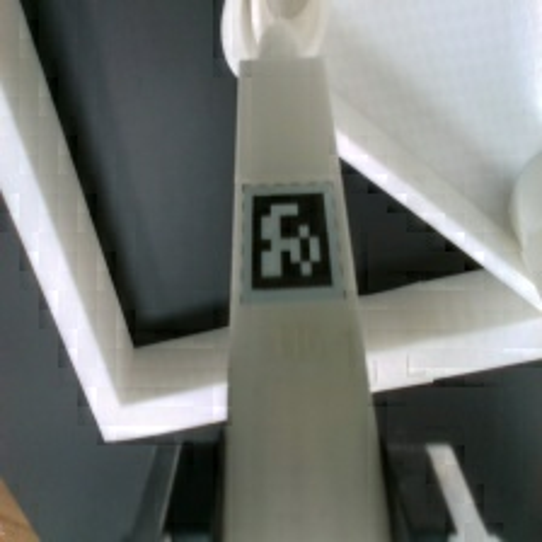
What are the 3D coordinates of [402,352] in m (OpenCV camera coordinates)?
(0.078, 0.029, 0.232)

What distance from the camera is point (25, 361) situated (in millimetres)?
282

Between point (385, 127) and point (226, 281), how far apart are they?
11.4 cm

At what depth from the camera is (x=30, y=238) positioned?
0.205 meters

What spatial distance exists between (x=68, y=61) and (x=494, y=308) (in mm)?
253

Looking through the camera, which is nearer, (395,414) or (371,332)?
(371,332)

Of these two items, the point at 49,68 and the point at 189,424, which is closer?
the point at 49,68

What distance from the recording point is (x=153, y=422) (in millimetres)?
259

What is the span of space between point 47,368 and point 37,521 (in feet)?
0.427

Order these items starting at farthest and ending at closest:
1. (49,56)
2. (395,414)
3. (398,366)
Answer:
(395,414) → (398,366) → (49,56)

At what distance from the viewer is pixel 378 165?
0.198 meters

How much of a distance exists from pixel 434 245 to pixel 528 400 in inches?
4.84

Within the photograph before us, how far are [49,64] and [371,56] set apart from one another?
0.552ft

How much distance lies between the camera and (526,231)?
21.3 centimetres

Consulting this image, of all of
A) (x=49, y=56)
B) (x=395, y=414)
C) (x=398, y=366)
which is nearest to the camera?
(x=49, y=56)

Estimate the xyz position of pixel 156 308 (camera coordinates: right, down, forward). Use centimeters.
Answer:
(-8.1, 1.6, 26.2)

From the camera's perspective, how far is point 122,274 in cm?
25.2

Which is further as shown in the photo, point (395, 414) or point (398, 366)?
point (395, 414)

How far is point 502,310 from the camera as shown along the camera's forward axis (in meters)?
0.228

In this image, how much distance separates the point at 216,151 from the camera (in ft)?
0.719

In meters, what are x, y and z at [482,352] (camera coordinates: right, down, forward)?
(0.125, 0.029, 0.230)

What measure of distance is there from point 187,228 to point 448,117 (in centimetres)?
15.5

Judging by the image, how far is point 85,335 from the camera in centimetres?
23.1
